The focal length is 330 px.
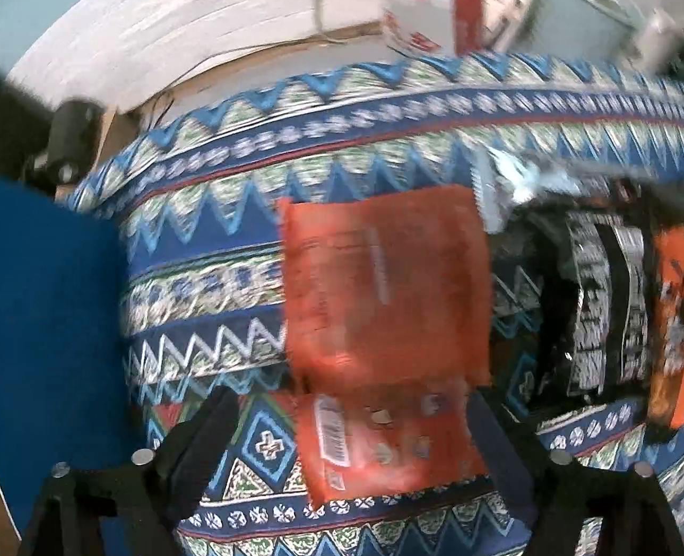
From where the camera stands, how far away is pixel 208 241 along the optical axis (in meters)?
0.168

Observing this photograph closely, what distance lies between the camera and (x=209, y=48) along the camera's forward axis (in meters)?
0.585

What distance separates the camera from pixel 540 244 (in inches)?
5.76

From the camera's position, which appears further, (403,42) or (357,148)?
(403,42)

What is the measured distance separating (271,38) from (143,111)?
0.399 m

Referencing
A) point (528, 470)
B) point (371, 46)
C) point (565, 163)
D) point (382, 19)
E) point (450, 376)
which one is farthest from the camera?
point (371, 46)

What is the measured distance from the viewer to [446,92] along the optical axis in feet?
0.526

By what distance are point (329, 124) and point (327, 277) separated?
92 mm

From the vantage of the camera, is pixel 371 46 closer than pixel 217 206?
No

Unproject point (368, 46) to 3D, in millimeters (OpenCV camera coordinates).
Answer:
(57, -545, 624)

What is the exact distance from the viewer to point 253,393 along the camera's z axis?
154 mm

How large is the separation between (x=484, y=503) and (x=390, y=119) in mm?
223

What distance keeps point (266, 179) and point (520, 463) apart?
0.173 metres

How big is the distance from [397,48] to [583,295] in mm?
688

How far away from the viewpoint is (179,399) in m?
0.150

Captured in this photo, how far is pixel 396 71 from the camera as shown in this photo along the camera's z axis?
0.531ft

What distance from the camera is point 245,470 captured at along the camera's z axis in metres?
0.145

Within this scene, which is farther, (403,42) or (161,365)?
(403,42)

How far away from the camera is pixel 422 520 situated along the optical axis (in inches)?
5.46

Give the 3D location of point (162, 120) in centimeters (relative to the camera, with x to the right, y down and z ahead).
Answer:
(-46.4, -41.4, 68.0)

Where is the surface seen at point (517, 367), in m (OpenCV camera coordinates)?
(0.094, 0.047, 0.152)

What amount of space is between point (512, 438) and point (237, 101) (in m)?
0.213

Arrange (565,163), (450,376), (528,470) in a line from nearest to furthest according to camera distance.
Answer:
(528,470), (450,376), (565,163)
